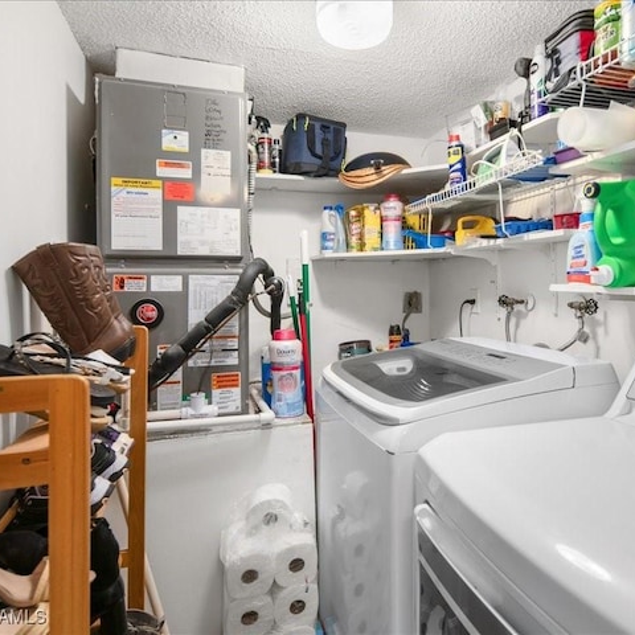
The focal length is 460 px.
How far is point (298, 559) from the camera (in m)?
1.758
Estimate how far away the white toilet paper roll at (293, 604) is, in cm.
177.5
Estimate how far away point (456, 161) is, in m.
1.982
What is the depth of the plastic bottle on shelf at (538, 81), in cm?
158.8
